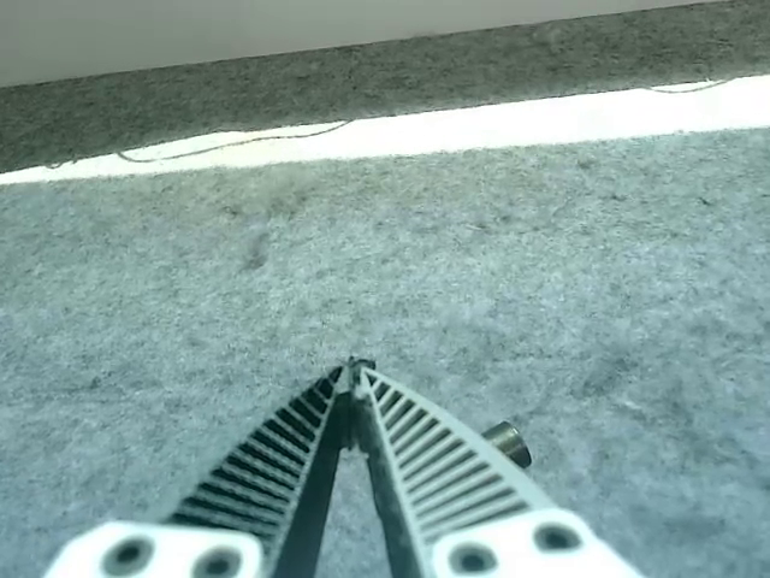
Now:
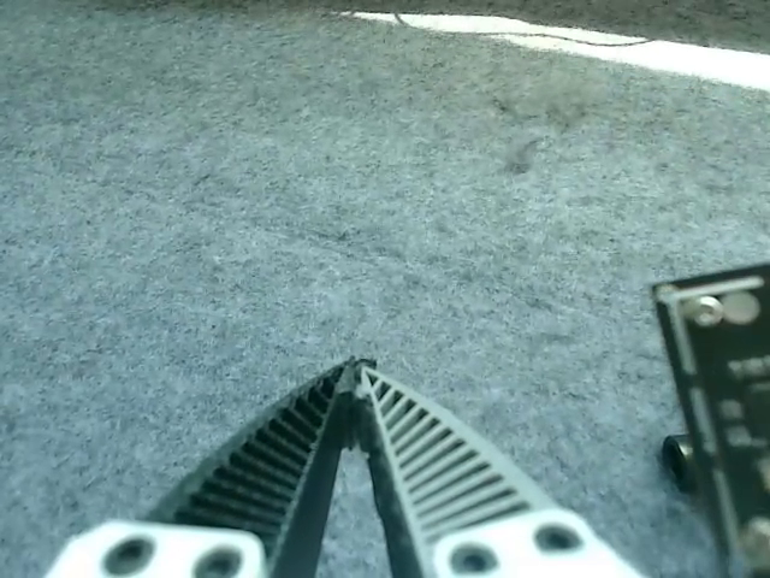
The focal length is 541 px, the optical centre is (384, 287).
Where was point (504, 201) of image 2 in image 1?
[249, 298]
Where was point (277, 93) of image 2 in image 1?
[4, 259]
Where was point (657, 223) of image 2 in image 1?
[383, 275]
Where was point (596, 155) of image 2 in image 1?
[321, 232]
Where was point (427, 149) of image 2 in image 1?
[168, 271]
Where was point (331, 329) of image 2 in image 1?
[95, 486]
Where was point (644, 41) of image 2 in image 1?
[343, 123]
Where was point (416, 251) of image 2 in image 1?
[172, 373]
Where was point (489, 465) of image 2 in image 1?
on the gripper
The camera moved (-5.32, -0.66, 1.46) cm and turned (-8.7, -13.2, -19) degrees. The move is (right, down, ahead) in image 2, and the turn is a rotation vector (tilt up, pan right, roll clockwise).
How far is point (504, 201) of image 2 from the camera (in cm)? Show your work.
In image 1: (249, 298)
Lens distortion: small
Without the rotation = (249, 298) rotated by (8.7, 13.2, 19) degrees = (391, 194)
Shift in x = 391 − 504 = -113 px
Pixels from centre = 391 − 384 = 7 px
Depth = (focal length × move right − pixels from centre × move ahead) / shift = (541 × (-5.32) − 7 × 1.46) / (-113) = (-2878.12 − 10.22) / (-113) = -2888.34 / (-113) = 25.6 cm
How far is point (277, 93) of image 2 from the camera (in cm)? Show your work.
In image 1: (4, 259)
Lens distortion: small
Without the rotation = (4, 259) rotated by (8.7, 13.2, 19) degrees = (195, 91)
Shift in x = 195 − 277 = -82 px
Pixels from centre = 195 − 384 = -189 px
Depth = (focal length × move right − pixels from centre × move ahead) / shift = (541 × (-5.32) − (-189) × 1.46) / (-82) = (-2878.12 − (-275.94)) / (-82) = -2602.18 / (-82) = 31.7 cm
